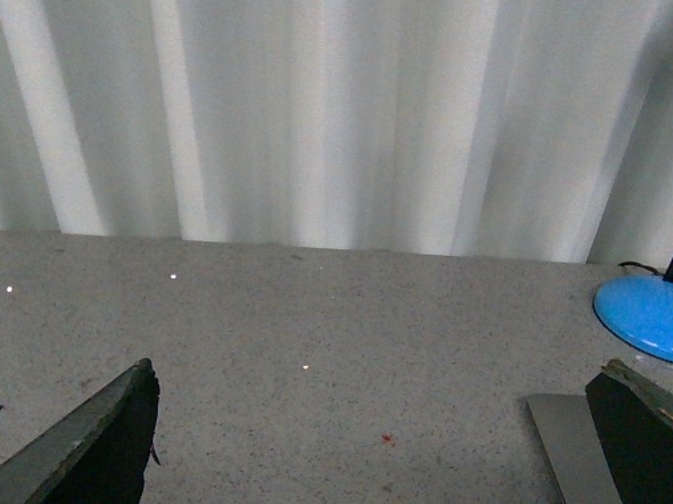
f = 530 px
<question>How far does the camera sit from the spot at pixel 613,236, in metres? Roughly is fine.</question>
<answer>I'd estimate 0.67 metres.</answer>
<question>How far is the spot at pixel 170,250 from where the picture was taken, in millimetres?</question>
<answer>Depth: 635 millimetres.</answer>
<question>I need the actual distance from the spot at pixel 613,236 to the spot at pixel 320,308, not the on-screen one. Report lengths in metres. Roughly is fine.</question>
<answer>About 0.39 metres, straight-line.</answer>
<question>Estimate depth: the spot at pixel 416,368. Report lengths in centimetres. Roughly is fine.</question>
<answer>It's about 47 centimetres away.</answer>
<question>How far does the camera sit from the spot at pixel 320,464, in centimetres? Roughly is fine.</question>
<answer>Depth: 38 centimetres.</answer>
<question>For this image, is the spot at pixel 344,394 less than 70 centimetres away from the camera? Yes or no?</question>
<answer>Yes</answer>
